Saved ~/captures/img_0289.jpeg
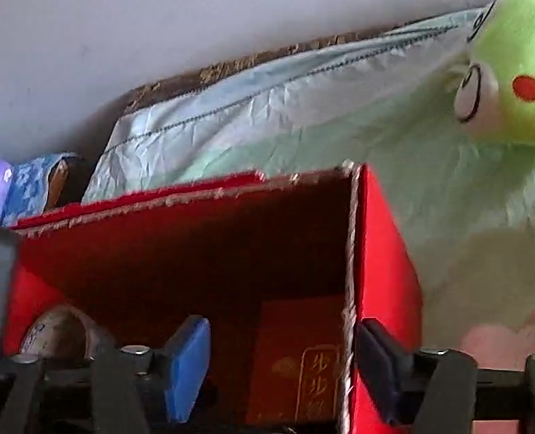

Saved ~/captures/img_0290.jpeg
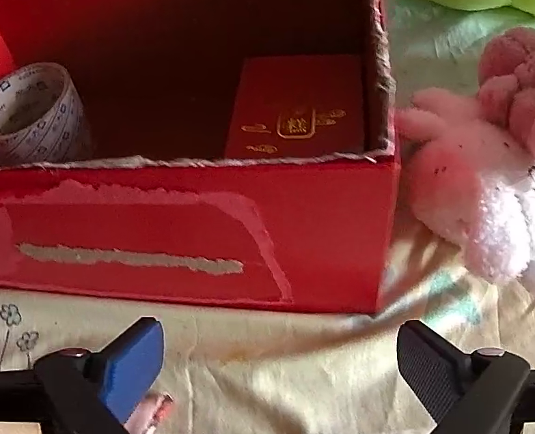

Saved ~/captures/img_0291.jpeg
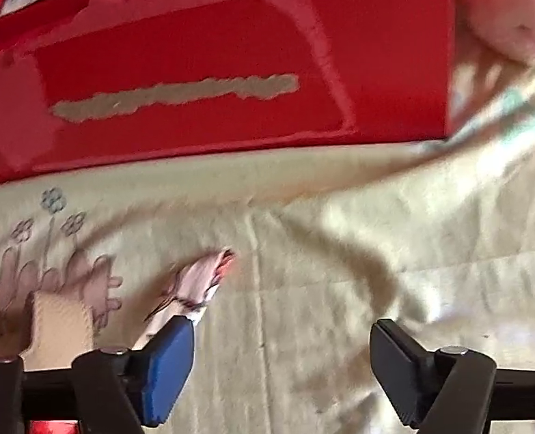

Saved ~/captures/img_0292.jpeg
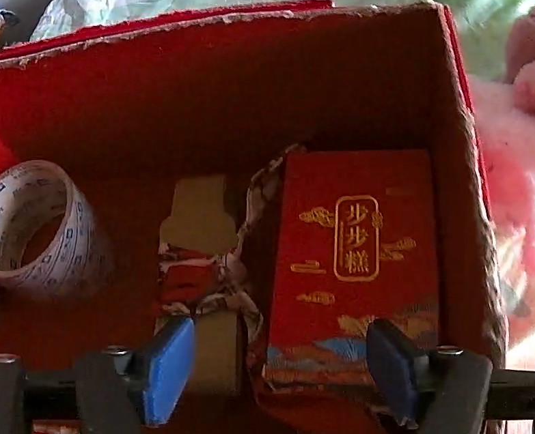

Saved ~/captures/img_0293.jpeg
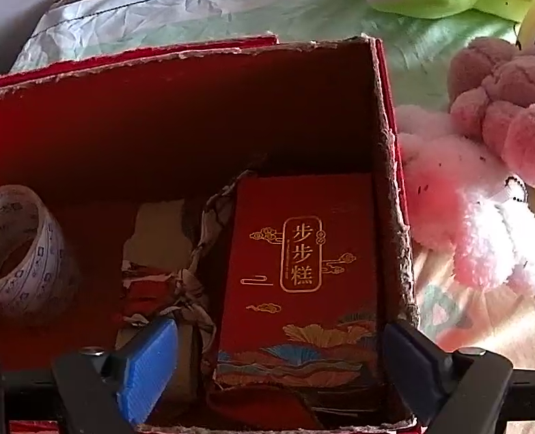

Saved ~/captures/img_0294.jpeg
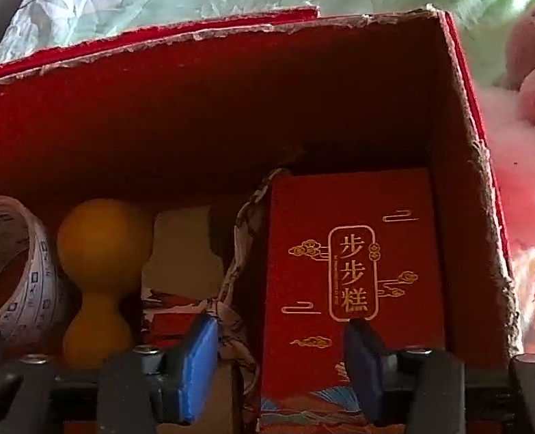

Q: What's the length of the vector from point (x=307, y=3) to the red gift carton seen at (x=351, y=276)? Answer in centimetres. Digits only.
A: 24.2
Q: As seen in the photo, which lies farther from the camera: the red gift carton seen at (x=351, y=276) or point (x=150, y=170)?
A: point (x=150, y=170)
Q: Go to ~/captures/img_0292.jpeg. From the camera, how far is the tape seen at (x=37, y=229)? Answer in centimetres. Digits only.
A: 34.8
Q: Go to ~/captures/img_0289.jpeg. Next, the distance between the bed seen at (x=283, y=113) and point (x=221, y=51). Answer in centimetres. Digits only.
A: 14.5
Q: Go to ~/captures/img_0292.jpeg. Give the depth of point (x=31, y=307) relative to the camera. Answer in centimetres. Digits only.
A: 31.1
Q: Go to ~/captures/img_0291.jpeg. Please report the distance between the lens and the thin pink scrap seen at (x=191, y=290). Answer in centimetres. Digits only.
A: 24.0
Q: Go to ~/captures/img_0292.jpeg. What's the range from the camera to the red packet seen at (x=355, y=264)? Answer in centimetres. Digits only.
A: 24.8
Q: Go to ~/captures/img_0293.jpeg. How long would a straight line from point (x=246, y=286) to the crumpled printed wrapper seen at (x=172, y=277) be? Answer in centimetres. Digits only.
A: 4.3
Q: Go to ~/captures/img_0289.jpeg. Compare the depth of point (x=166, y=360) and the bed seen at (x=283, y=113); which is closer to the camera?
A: point (x=166, y=360)
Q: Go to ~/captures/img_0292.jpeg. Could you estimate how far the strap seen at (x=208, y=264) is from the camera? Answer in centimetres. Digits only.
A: 27.0
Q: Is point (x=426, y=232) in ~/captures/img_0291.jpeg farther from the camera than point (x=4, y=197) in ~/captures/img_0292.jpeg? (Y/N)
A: N
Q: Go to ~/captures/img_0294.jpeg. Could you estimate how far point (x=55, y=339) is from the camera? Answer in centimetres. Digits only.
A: 27.3
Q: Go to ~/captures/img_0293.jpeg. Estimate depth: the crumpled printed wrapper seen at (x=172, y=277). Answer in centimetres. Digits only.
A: 28.4
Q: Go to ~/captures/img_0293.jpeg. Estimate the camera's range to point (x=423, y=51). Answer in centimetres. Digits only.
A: 42.1
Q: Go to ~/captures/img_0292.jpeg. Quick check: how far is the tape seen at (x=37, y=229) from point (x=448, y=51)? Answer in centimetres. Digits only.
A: 29.7
